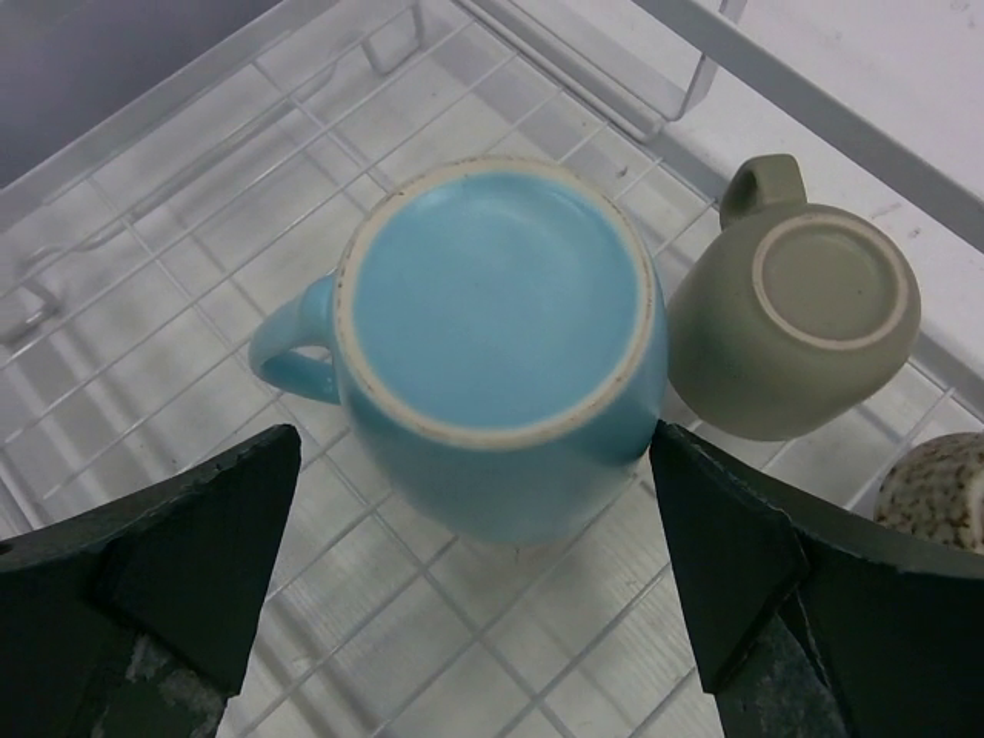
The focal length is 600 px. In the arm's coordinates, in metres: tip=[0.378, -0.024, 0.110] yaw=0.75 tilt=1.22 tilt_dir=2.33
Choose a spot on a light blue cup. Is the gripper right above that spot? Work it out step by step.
Light blue cup: pixel (500, 329)
Going straight down, the gripper lands at: (468, 472)
Offset right in the picture ≈ 0.009 m
Offset up in the picture ≈ 0.012 m
Picture right, in the arm's axes = (cos(yaw), sin(yaw)) = (cos(0.75), sin(0.75)) = (0.732, 0.682)
Picture up, in the arm's axes = (-sin(yaw), cos(yaw)) = (-0.682, 0.732)
Move = offset right · picture right + offset up · picture up = 0.009 · (0.732, 0.682) + 0.012 · (-0.682, 0.732) = (-0.002, 0.015) m
New position = tip + move = (0.378, -0.024) + (-0.002, 0.015) = (0.376, -0.009) m
Length of the move = √((-0.002)² + 0.015²) = 0.015 m
Lined up (within 0.02 m)? 0.015 < 0.02, so yes
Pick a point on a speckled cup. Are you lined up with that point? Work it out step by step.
Speckled cup: pixel (938, 485)
Going straight down, the gripper lands at: (468, 472)
Offset right in the picture ≈ 0.129 m
Offset up in the picture ≈ -0.001 m
Picture right, in the arm's axes = (cos(yaw), sin(yaw)) = (cos(0.75), sin(0.75)) = (0.732, 0.682)
Picture up, in the arm's axes = (-sin(yaw), cos(yaw)) = (-0.682, 0.732)
Move = offset right · picture right + offset up · picture up = 0.129 · (0.732, 0.682) + (-0.001) · (-0.682, 0.732) = (0.095, 0.087) m
New position = tip + move = (0.378, -0.024) + (0.095, 0.087) = (0.473, 0.063) m
Length of the move = √(0.095² + 0.087²) = 0.129 m
Lined up (within 0.02 m)? 0.129 ≥ 0.02, so no
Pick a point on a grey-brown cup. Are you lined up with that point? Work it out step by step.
Grey-brown cup: pixel (800, 315)
Going straight down, the gripper lands at: (468, 472)
Offset right in the picture ≈ 0.086 m
Offset up in the picture ≈ 0.038 m
Picture right, in the arm's axes = (cos(yaw), sin(yaw)) = (cos(0.75), sin(0.75)) = (0.732, 0.682)
Picture up, in the arm's axes = (-sin(yaw), cos(yaw)) = (-0.682, 0.732)
Move = offset right · picture right + offset up · picture up = 0.086 · (0.732, 0.682) + 0.038 · (-0.682, 0.732) = (0.037, 0.086) m
New position = tip + move = (0.378, -0.024) + (0.037, 0.086) = (0.415, 0.062) m
Length of the move = √(0.037² + 0.086²) = 0.094 m
Lined up (within 0.02 m)? 0.094 ≥ 0.02, so no
